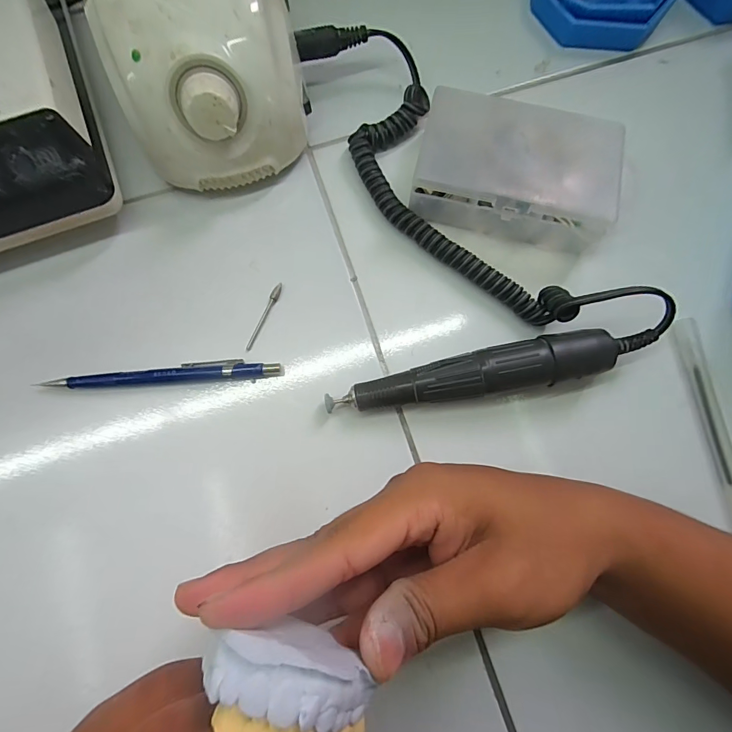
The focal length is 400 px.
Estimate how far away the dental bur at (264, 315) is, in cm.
24.4
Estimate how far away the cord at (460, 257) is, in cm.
24.3
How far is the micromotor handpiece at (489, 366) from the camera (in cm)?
22.5
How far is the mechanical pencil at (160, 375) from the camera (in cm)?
23.5
